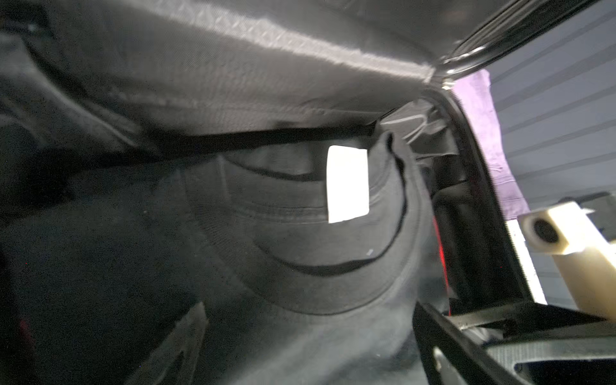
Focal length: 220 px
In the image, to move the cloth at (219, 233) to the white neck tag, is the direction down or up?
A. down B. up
B. up
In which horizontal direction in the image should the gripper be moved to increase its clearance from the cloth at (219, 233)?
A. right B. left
A. right
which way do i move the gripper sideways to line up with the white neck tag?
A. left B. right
B. right
